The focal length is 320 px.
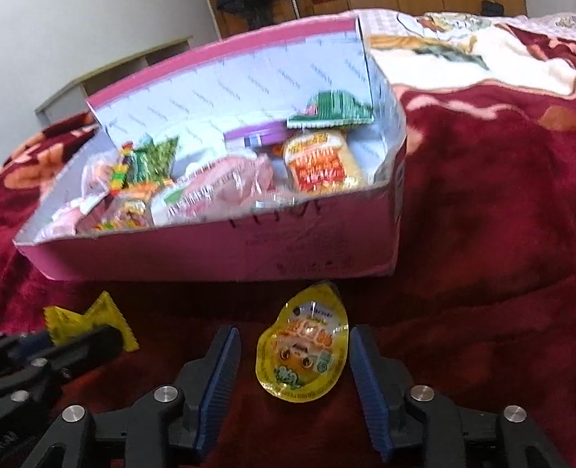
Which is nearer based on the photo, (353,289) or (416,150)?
(353,289)

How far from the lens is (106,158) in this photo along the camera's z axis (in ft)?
0.777

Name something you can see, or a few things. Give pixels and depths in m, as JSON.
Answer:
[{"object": "red plush blanket", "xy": [529, 239], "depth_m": 0.114}, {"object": "flat yellow jelly pouch", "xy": [301, 353], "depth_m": 0.119}, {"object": "pink box", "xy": [218, 260], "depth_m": 0.150}]

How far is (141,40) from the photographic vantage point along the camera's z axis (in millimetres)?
1922

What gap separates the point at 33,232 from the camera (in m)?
0.209

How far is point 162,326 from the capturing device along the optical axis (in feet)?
0.562

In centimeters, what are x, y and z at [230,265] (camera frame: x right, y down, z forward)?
(-2.8, 1.5, 15.2)

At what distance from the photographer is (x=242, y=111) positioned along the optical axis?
0.883ft

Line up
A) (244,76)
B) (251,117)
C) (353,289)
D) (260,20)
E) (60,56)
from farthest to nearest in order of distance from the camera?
(260,20)
(60,56)
(251,117)
(244,76)
(353,289)

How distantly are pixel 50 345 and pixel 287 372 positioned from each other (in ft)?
0.425

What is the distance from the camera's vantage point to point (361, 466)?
87 mm

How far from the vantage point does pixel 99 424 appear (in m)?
0.063

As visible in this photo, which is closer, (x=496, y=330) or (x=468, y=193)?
(x=496, y=330)

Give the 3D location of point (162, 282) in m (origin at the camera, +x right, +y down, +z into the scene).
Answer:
(-0.079, 0.029, 0.189)

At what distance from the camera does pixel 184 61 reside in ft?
0.768

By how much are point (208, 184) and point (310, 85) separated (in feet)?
0.441

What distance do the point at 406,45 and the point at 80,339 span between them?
660 mm

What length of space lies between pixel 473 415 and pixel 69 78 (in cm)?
209.9
